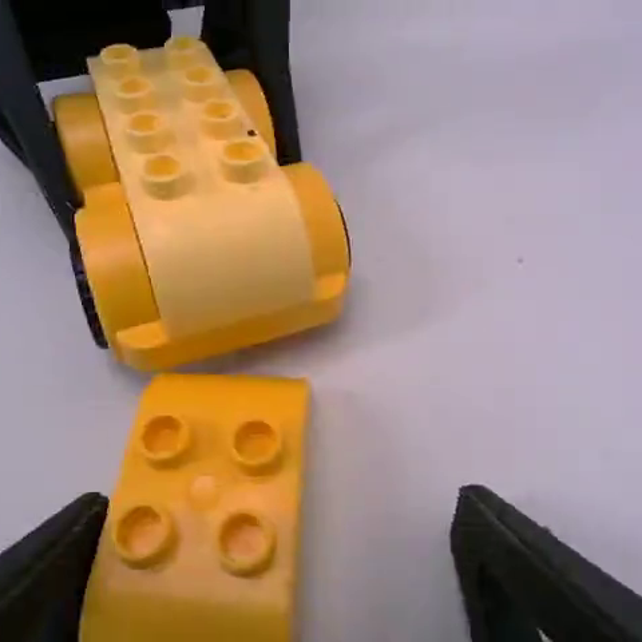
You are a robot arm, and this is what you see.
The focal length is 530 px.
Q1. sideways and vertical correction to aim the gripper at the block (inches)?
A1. Left by 0.5 inches, up by 0.3 inches

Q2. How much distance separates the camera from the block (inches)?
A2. 3.4 inches

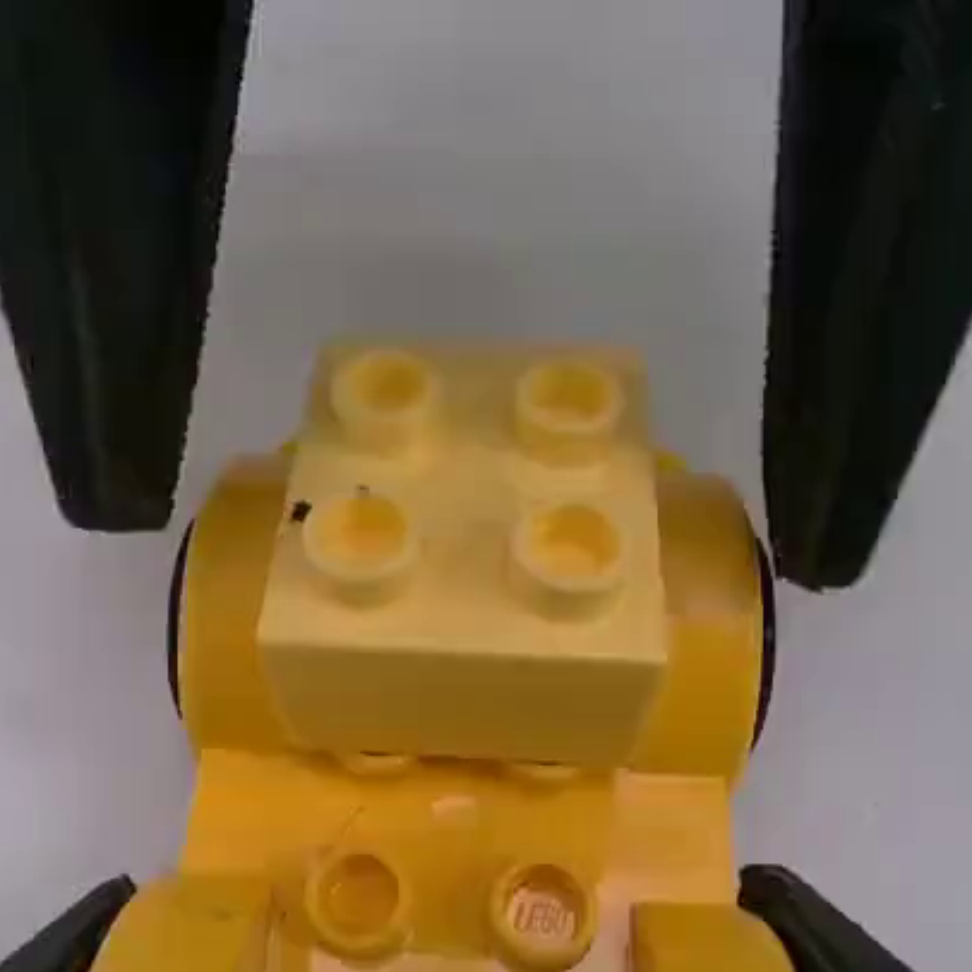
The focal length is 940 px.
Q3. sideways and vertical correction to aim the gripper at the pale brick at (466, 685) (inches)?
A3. Right by 0.1 inches, up by 1.3 inches

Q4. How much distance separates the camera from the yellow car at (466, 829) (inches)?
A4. 3.3 inches

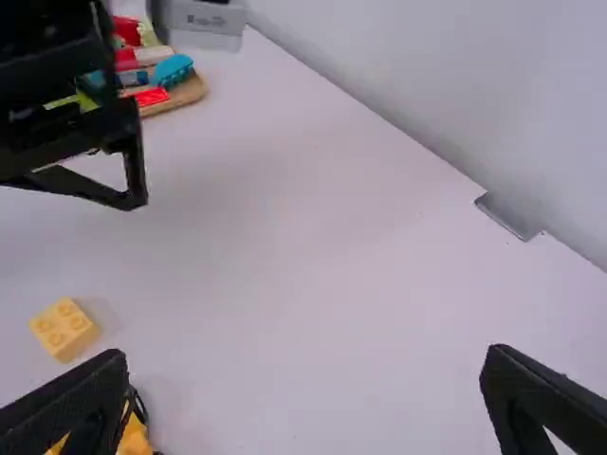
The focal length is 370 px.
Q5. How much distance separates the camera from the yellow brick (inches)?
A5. 10.4 inches

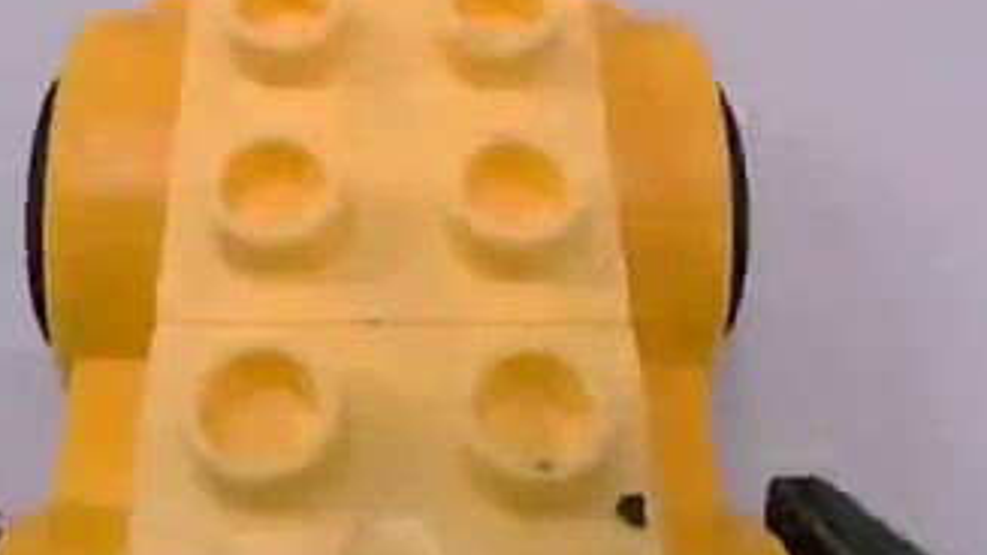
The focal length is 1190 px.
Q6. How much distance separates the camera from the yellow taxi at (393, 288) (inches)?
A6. 3.1 inches

